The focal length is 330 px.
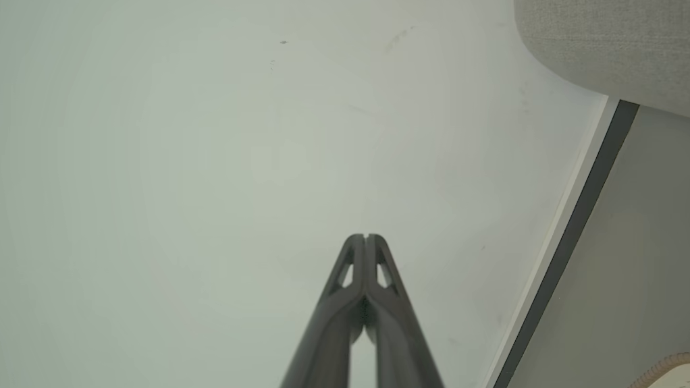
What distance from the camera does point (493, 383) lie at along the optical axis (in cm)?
77.5

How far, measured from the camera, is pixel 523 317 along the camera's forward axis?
0.69m

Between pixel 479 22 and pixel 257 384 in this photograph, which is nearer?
pixel 479 22

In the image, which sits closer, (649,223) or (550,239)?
(649,223)

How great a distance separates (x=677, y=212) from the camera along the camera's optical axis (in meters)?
0.44

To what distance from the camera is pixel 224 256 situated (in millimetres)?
654

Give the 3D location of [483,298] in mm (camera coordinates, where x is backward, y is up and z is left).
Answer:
(-676, -228, -302)

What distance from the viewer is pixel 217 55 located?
1.693 ft

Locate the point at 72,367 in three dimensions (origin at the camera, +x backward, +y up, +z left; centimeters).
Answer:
(-78.4, -42.5, 67.1)

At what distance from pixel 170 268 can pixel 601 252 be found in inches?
33.48

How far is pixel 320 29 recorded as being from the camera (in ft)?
1.63

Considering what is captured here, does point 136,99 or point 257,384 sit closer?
point 136,99

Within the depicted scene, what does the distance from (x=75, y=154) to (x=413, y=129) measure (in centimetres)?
57.0

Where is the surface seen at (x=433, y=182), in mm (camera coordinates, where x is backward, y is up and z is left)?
(-580, 21, -159)

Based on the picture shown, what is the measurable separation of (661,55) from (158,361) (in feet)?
3.29

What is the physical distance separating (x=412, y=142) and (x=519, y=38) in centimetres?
22.1

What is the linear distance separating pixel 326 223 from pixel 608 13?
0.49m

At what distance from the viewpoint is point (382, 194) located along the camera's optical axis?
593 mm

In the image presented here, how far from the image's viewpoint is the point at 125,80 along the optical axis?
532mm

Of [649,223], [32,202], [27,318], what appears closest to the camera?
[649,223]

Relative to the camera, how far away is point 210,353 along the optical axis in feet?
2.50

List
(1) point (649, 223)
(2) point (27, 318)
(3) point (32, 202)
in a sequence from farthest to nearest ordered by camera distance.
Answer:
(2) point (27, 318) → (3) point (32, 202) → (1) point (649, 223)

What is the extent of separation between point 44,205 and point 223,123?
0.38 metres
